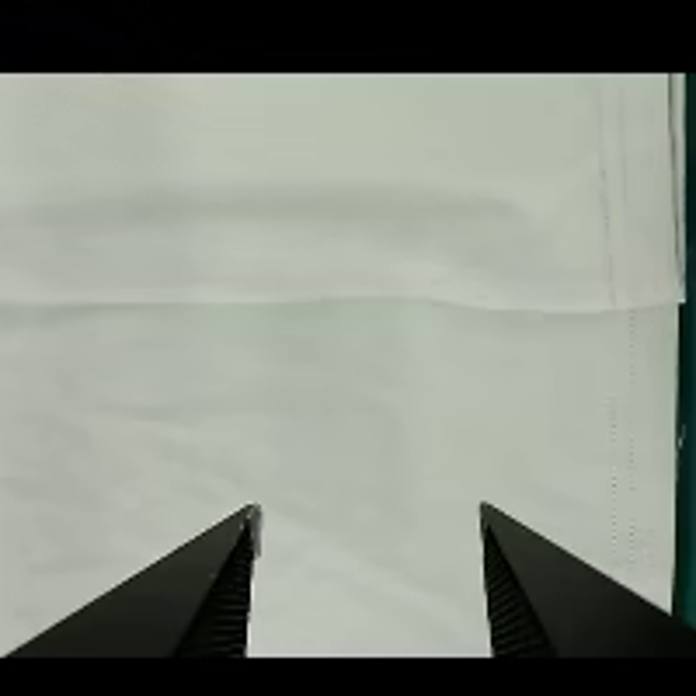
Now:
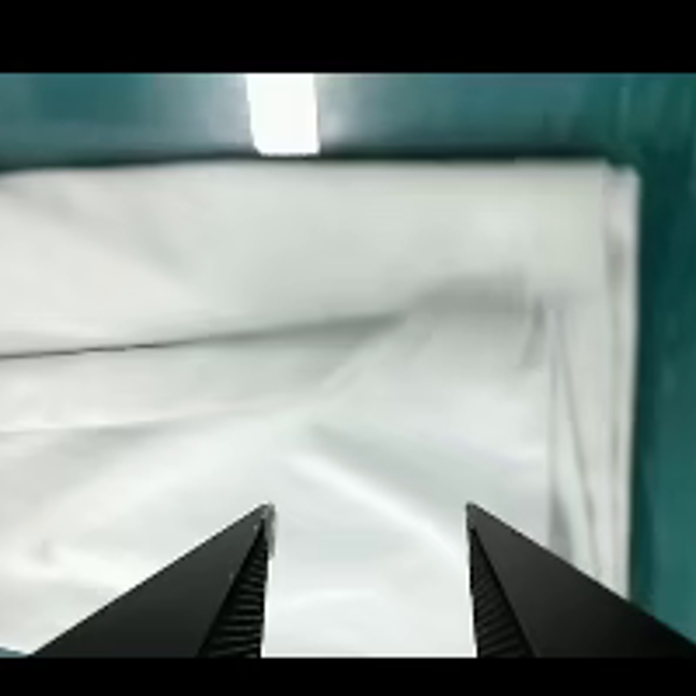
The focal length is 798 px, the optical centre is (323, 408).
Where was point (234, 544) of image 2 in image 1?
on the gripper
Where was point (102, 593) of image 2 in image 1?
[190, 465]
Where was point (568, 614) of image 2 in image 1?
on the gripper
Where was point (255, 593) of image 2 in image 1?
on the gripper
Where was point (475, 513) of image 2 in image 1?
on the gripper
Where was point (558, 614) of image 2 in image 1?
on the gripper
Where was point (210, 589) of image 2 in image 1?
on the gripper
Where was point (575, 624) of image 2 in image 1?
on the gripper
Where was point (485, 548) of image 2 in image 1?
on the gripper
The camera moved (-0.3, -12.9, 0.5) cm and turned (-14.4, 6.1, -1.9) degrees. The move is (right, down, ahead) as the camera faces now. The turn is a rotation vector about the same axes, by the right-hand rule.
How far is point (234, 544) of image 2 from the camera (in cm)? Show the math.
In image 1: it moves with the camera, so can't triangulate
Depth ≈ 14.5 cm
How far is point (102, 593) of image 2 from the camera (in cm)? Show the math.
In image 1: (190, 465)
Lens distortion: small
With the camera's turn undone = (190, 465) rotated by (14.4, -6.1, 1.9) degrees = (99, 255)
Disparity in y = 255 - 593 = -338 px
Pixels from centre = 255 - 408 = -153 px
Depth = (focal length · move down - pixels from centre · move ahead) / disparity = (798 · (-12.9) - (-153) · 0.5) / (-338) = (-10294.2 - (-76.5)) / (-338) = -10217.7 / (-338) = 30.2 cm
